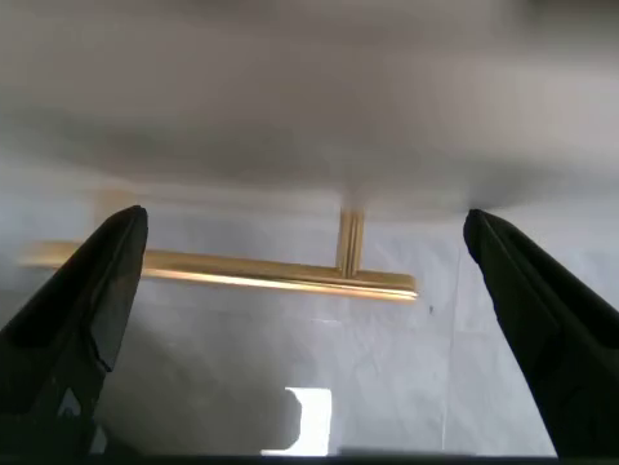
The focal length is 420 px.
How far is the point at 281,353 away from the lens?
0.600 m

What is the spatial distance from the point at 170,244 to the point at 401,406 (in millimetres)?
403

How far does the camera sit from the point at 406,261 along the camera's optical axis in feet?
2.046

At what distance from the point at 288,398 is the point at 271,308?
0.447 ft

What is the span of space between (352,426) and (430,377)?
132mm

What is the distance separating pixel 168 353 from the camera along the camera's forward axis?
0.589 m

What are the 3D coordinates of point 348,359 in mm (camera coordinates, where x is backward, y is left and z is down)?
(-609, -55, 181)

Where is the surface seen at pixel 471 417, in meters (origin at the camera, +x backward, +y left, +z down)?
(-0.630, -0.234, 0.269)

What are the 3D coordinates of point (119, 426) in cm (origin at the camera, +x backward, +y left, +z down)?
(-59.1, 27.5, 28.2)

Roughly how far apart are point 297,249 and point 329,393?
211mm

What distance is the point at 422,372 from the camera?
0.623 metres

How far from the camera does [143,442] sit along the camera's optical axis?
1.967 ft

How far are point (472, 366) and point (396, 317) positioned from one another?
0.440 ft

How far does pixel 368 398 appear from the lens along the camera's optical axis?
2.008ft

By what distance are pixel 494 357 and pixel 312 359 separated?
26.9 centimetres

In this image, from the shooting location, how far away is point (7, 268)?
0.546 metres

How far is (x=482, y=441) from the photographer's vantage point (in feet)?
2.071

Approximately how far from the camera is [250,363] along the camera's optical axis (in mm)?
604
